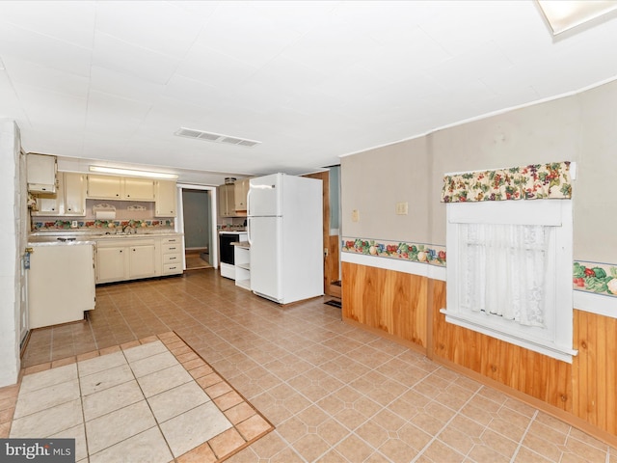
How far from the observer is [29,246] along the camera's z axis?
327 centimetres

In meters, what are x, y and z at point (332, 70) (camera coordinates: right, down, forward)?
(0.13, -0.88, 1.56)

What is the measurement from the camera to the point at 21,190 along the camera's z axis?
9.48 feet

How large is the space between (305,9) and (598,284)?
7.37 feet

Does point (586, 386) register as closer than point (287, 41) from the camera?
No

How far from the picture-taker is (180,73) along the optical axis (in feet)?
5.15

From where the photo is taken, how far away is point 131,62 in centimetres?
144

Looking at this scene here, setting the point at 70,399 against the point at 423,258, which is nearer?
the point at 70,399

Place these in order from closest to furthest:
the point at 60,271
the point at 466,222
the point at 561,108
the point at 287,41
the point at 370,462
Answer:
the point at 287,41 < the point at 370,462 < the point at 561,108 < the point at 466,222 < the point at 60,271

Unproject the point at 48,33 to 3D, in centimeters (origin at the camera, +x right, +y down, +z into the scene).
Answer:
(-111, -85, 121)

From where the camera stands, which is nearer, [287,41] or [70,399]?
[287,41]

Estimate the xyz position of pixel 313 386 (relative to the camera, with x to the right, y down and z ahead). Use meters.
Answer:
(0.04, 1.23, 2.25)

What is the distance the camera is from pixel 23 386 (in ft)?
7.36

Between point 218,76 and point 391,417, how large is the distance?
94.7 inches

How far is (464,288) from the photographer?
2.42 meters

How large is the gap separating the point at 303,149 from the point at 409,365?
2521 mm

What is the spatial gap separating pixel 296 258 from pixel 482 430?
2.98 meters

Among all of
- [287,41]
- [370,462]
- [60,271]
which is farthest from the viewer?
[60,271]

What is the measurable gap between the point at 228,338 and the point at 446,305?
227 cm

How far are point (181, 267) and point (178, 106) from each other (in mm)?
4982

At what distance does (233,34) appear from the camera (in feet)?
4.06

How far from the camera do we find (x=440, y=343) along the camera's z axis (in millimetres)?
2594

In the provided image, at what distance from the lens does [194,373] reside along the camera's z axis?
7.93 feet
